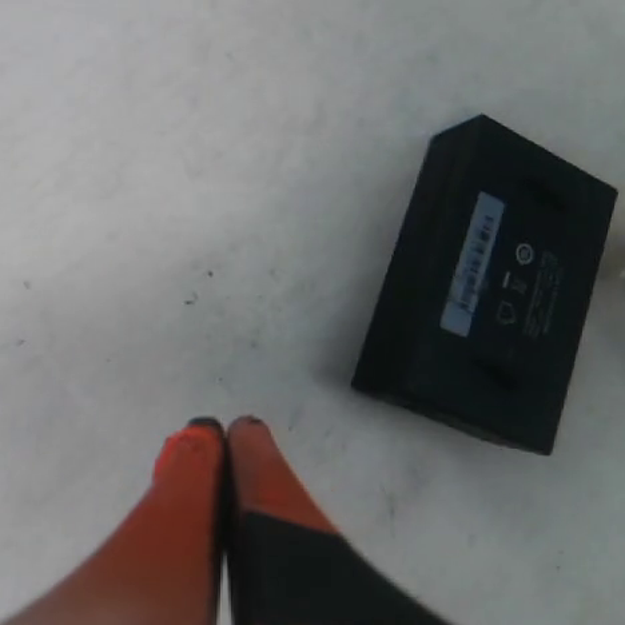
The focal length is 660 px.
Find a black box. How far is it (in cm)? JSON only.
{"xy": [484, 303], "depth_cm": 17.2}
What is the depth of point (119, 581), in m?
0.068
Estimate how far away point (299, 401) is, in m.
0.178
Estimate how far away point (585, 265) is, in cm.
18.3
